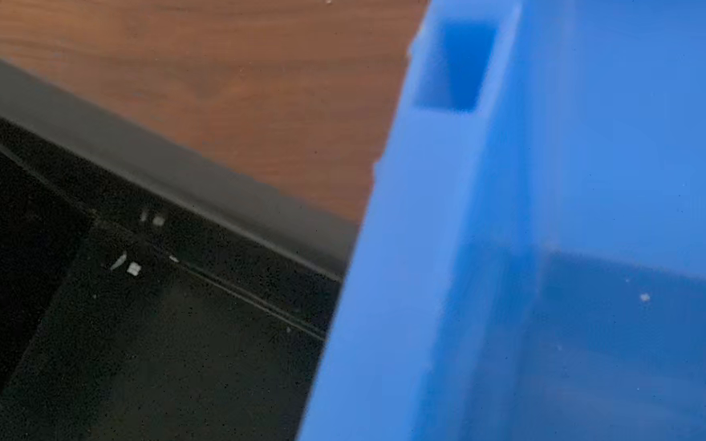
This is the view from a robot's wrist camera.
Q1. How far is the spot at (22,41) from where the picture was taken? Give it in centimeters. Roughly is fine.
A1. Roughly 19 cm.

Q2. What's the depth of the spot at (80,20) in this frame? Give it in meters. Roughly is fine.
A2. Estimated at 0.19 m.

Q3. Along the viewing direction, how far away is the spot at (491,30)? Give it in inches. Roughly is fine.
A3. Approximately 3 in.

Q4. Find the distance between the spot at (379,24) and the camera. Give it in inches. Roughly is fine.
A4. That's 8 in.

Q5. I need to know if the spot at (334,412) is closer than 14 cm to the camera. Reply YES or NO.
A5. YES

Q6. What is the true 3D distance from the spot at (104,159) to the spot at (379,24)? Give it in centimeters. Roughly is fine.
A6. Looks like 12 cm.

